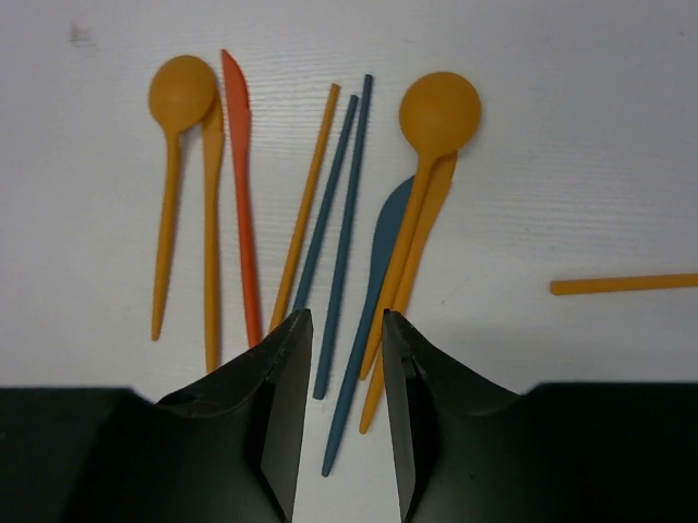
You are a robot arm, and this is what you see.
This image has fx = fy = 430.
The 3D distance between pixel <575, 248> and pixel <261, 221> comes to 0.172 m.
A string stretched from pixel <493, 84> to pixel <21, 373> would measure 0.362 m.
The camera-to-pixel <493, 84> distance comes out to 0.219 m.
